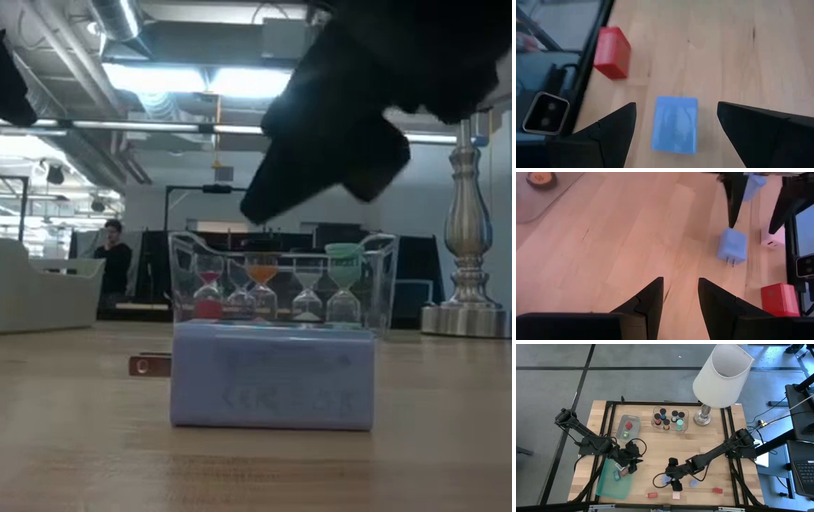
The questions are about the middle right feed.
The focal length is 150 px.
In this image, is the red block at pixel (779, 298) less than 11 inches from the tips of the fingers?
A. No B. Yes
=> B. Yes
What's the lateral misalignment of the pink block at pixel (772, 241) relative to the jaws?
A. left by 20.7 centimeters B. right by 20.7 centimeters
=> B. right by 20.7 centimeters
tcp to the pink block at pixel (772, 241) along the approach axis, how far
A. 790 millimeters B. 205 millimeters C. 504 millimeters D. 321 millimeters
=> B. 205 millimeters
